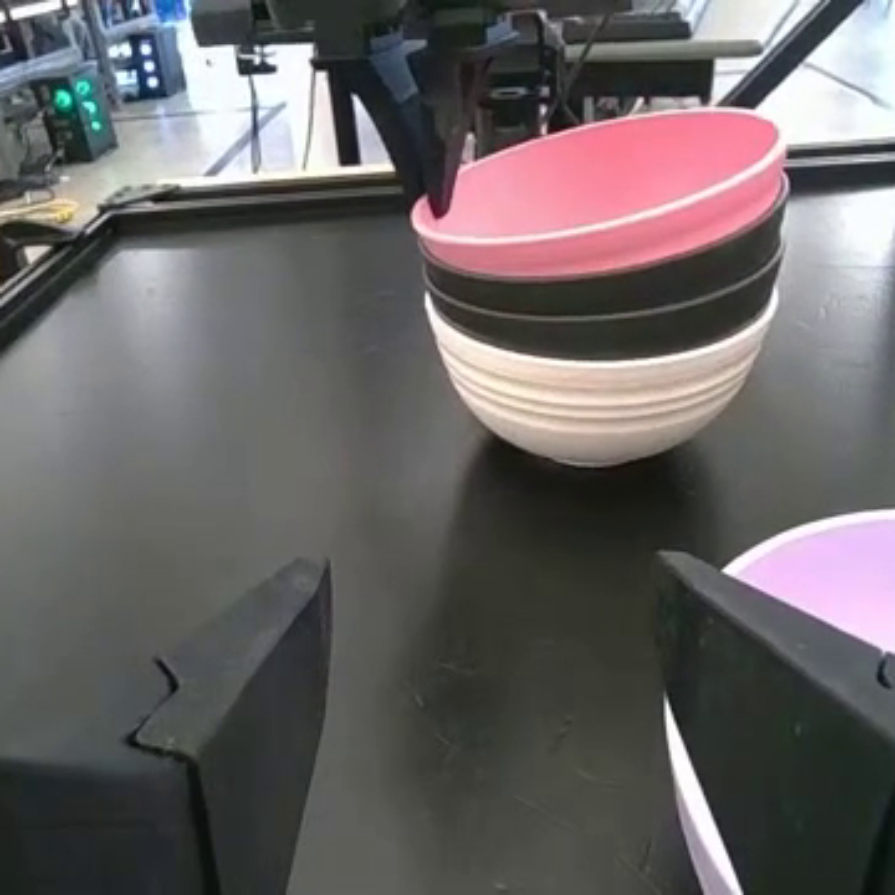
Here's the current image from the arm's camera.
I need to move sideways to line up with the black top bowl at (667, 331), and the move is three inches right.
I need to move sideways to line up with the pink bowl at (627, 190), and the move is three inches right.
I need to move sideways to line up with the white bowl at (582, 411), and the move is two inches right.
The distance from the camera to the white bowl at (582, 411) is twelve inches.
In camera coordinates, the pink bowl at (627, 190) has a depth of fifteen inches.
